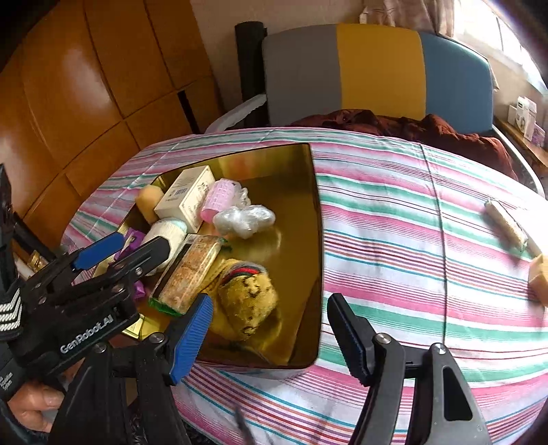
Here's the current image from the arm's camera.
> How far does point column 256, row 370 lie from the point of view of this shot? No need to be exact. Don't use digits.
twelve centimetres
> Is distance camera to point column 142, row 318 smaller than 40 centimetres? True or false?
true
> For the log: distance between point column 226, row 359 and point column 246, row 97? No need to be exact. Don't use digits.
one hundred twenty-four centimetres
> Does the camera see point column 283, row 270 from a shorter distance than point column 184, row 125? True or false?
true
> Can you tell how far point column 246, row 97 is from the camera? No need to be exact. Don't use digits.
one hundred centimetres
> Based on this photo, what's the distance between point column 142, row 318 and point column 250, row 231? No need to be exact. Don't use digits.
sixteen centimetres
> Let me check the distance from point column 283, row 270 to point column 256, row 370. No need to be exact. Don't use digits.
eleven centimetres
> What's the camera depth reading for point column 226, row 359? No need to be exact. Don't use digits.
sixteen centimetres
